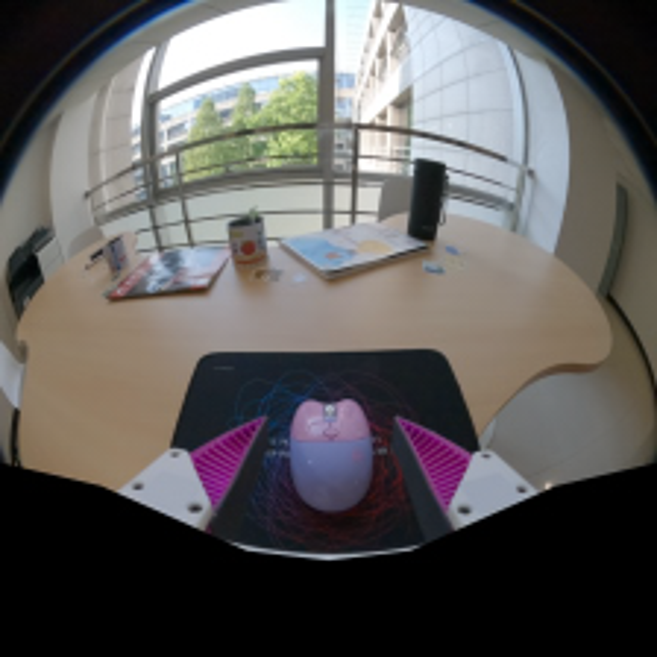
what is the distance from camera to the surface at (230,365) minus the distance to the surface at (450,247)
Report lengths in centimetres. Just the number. -29.8
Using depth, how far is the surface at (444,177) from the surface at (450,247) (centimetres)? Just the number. 18.4
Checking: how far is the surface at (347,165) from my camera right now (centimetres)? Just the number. 148.3
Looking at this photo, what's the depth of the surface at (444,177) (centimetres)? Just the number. 49.3
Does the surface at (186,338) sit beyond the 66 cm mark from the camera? No
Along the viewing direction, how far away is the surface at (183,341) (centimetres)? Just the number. 31.4
